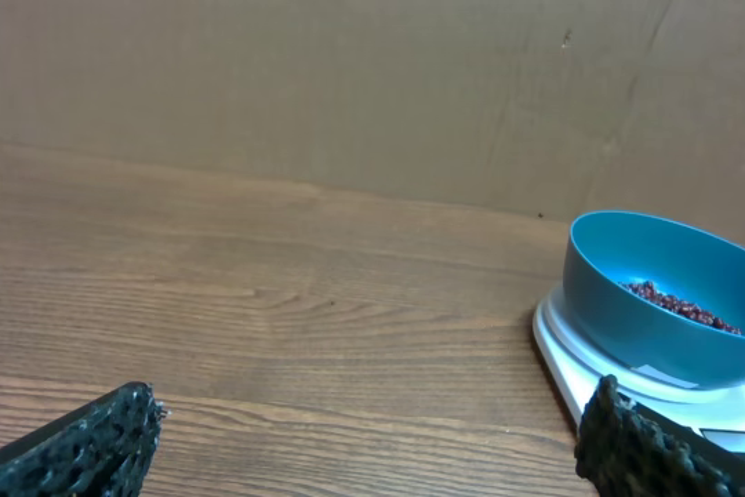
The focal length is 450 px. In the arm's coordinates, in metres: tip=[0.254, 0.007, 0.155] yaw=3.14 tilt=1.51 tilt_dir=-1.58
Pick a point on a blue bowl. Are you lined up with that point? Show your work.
Blue bowl: at (631, 247)
Spot straight below the gripper: below the image
Gap right in the image ≈ 0.248 m
Gap up in the image ≈ 0.287 m
Image right, in the arm's axes = (cos(yaw), sin(yaw)) = (cos(3.14), sin(3.14)) = (-1.000, 0.002)
Image up, in the arm's axes = (-sin(yaw), cos(yaw)) = (-0.002, -1.000)
Move = gap right * image right + gap up * image up = 0.248 * (-1.000, 0.002) + 0.287 * (-0.002, -1.000) = (-0.249, -0.287) m
New position = tip + move = (0.254, 0.007) + (-0.249, -0.287) = (0.005, -0.280) m
Distance to move = sqrt((-0.249)^2 + (-0.287)^2) = 0.380 m
Lined up (within 0.02 m)? 0.380 >= 0.02, so no
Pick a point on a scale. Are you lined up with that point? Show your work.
Scale: at (726, 414)
Spot straight below the gripper: below the image
Gap right in the image ≈ 0.273 m
Gap up in the image ≈ 0.148 m
Image right, in the arm's axes = (cos(yaw), sin(yaw)) = (cos(3.14), sin(3.14)) = (-1.000, 0.002)
Image up, in the arm's axes = (-sin(yaw), cos(yaw)) = (-0.002, -1.000)
Move = gap right * image right + gap up * image up = 0.273 * (-1.000, 0.002) + 0.148 * (-0.002, -1.000) = (-0.273, -0.147) m
New position = tip + move = (0.254, 0.007) + (-0.273, -0.147) = (-0.019, -0.140) m
Distance to move = sqrt((-0.273)^2 + (-0.147)^2) = 0.310 m
Lined up (within 0.02 m)? 0.310 >= 0.02, so no
